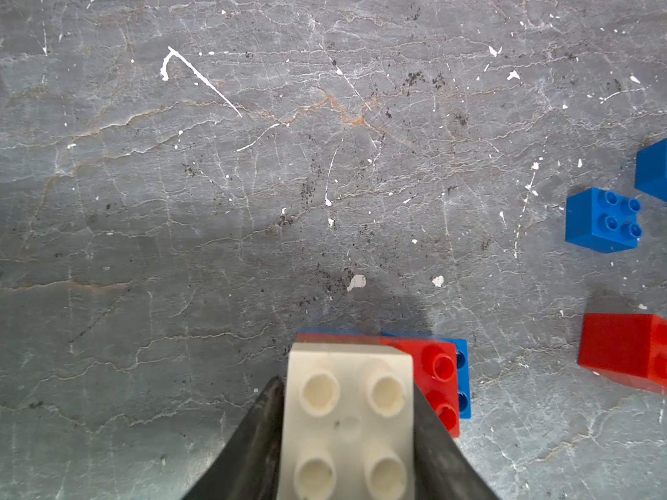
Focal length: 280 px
Question: Depth of the spot at pixel <391, 317> from the viewer (m)? A rough figure will do. Reply in plain English.
Answer: The distance between the camera and the spot at pixel <391, 317> comes out to 0.17 meters.

Question: I want to know how far the red brick at <437, 381> is from the camera. I need it in m. A rough figure will do. Reply in plain English.
Answer: The camera is separated from the red brick at <437, 381> by 0.13 meters.

Question: Compute the depth of the white brick at <349, 433> in camera coordinates. I need it in m. A rough figure will do. Reply in plain English.
Answer: The image puts the white brick at <349, 433> at a depth of 0.07 meters.

Question: Between the red brick at <437, 381> and the white brick at <349, 433>, how far is it (m)? A rough figure will do. Reply in plain English.
Answer: Going straight from the white brick at <349, 433> to the red brick at <437, 381> covers 0.07 meters.

